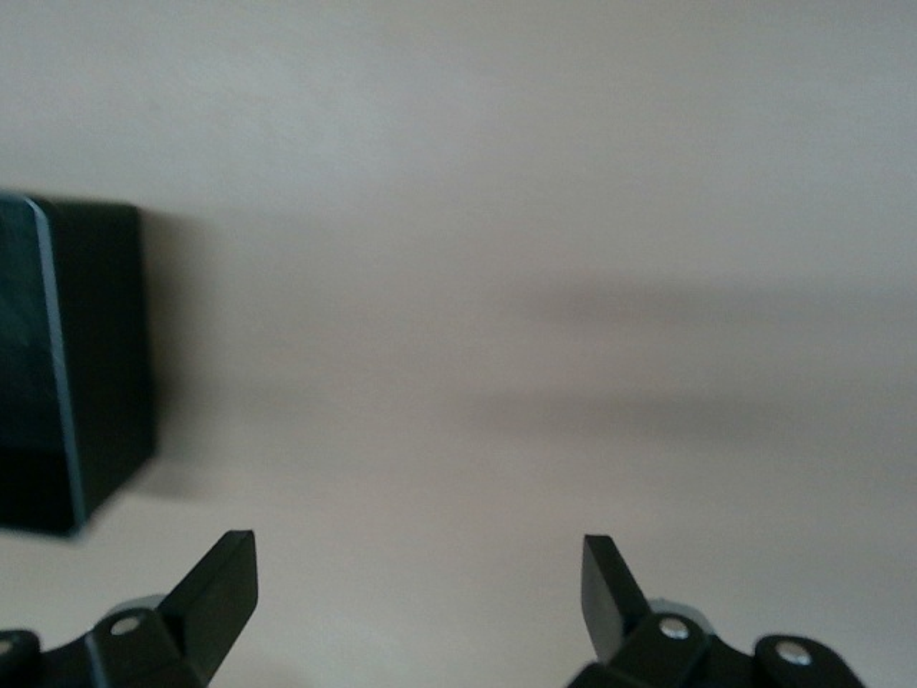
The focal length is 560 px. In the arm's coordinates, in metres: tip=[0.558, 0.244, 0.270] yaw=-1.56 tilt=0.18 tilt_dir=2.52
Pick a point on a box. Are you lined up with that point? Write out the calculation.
Box: at (72, 366)
Where the gripper would land: (480, 335)
Offset right in the picture ≈ -0.259 m
Offset up in the picture ≈ 0.000 m
Picture right, in the arm's axes = (cos(yaw), sin(yaw)) = (cos(-1.56), sin(-1.56)) = (0.011, -1.000)
Picture up, in the arm's axes = (-sin(yaw), cos(yaw)) = (1.000, 0.011)
Move = offset right × picture right + offset up × picture up = -0.259 × (0.011, -1.000) + 0.000 × (1.000, 0.011) = (-0.003, 0.259) m
Target = tip + move = (0.558, 0.244) + (-0.003, 0.259) = (0.555, 0.503) m
Length of the move = √((-0.003)² + 0.259²) = 0.259 m
Lined up (within 0.02 m)? 0.259 ≥ 0.02, so no
